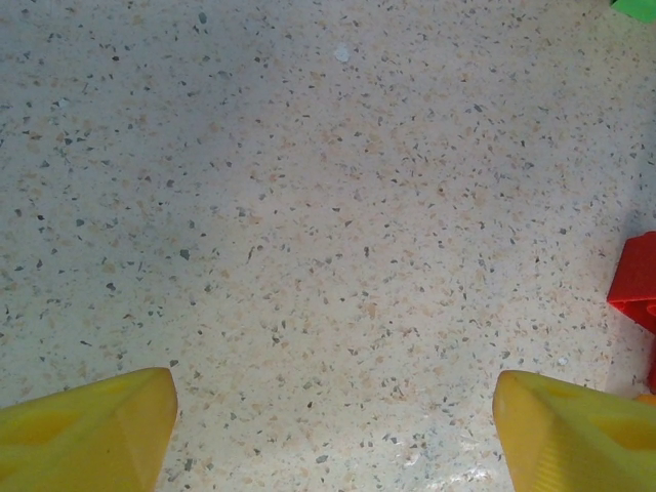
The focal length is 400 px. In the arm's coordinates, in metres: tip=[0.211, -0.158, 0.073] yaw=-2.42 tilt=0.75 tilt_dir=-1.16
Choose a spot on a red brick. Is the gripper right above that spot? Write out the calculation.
Red brick: at (636, 282)
Spot straight below the gripper: (288, 372)
Offset right in the image: about 0.160 m
Offset up in the image: about 0.038 m
Image right, in the arm's axes = (cos(yaw), sin(yaw)) = (cos(-2.42), sin(-2.42)) = (-0.751, -0.661)
Image up, in the arm's axes = (-sin(yaw), cos(yaw)) = (0.661, -0.751)
Move = offset right * image right + offset up * image up = 0.160 * (-0.751, -0.661) + 0.038 * (0.661, -0.751) = (-0.095, -0.134) m
Goal = tip + move = (0.211, -0.158) + (-0.095, -0.134) = (0.116, -0.292) m
Distance to move = sqrt((-0.095)^2 + (-0.134)^2) = 0.164 m
Lined up (within 0.02 m)? 0.164 >= 0.02, so no
